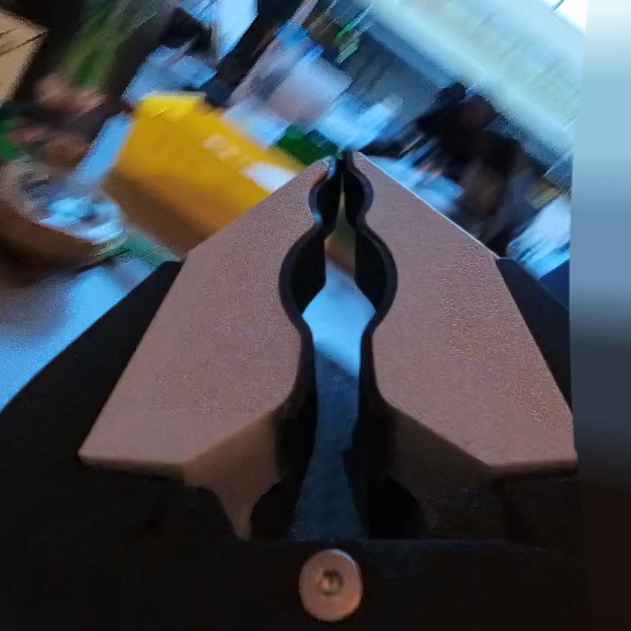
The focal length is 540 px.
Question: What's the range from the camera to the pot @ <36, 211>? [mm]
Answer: Approximately 386 millimetres

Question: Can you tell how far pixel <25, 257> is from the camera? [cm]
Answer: Approximately 40.3 centimetres

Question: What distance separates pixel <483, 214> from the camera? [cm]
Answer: Approximately 162.4 centimetres

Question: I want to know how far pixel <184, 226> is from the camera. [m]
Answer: Approximately 0.666 metres

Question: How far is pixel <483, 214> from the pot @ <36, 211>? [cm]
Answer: Approximately 145.6 centimetres

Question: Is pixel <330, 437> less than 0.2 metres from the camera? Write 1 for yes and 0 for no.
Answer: 0

